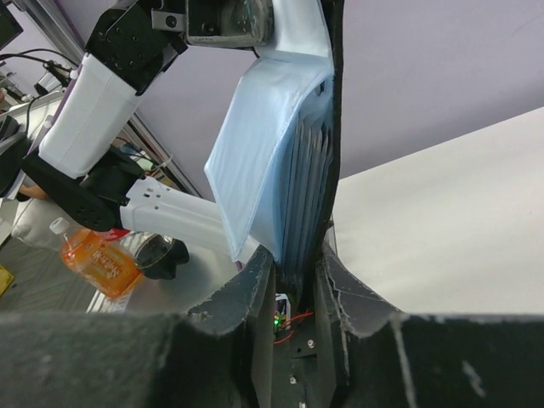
In camera coordinates, pixel (394,198) has a depth of 64.3 centimeters.
In camera coordinates, pixel (57,184) has a depth of 44.2 centimeters.
In camera coordinates, the orange drink bottle seen at (103,264) has a depth of 76.9 centimeters.
